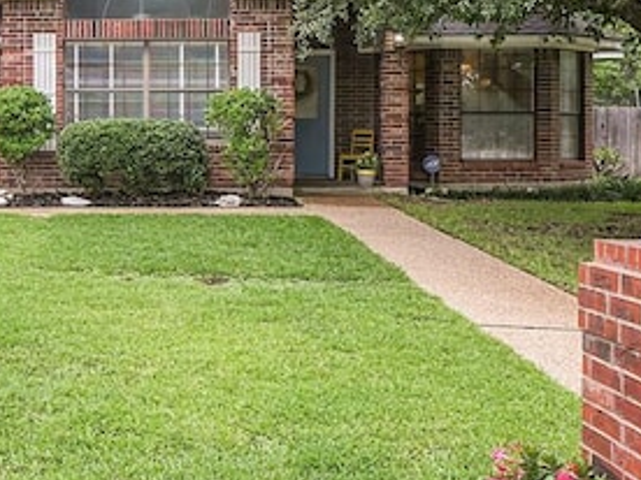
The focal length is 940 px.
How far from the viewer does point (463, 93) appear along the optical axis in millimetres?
16290

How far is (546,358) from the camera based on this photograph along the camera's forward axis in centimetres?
575

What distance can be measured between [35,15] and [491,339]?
9.97 metres

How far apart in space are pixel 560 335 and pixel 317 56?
1052 cm

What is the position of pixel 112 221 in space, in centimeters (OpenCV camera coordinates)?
(-248, -21, 1104)

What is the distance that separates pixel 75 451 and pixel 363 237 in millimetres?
6841

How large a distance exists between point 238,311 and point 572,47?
11.9m

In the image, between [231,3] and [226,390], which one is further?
[231,3]

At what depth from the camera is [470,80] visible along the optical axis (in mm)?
16329

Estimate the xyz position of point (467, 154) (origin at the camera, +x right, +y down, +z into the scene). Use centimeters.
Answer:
(249, -149, 1646)

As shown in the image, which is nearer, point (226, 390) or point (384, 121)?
point (226, 390)

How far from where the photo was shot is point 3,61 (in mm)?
13631

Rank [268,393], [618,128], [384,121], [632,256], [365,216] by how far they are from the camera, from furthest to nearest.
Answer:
1. [618,128]
2. [384,121]
3. [365,216]
4. [268,393]
5. [632,256]

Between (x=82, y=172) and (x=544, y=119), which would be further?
(x=544, y=119)

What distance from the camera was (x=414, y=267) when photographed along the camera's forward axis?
8711 millimetres

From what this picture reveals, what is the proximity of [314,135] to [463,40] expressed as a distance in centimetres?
299

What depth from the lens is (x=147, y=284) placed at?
7.49 meters

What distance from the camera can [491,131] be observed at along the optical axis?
1657 cm

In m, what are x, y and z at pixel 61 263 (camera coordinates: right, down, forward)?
(-2.31, 0.22, 8.21)

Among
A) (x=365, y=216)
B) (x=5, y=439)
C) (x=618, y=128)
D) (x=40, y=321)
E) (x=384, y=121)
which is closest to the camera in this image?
(x=5, y=439)

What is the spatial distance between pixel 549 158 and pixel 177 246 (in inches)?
370

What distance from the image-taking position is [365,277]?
8084mm

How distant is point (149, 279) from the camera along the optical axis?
304 inches
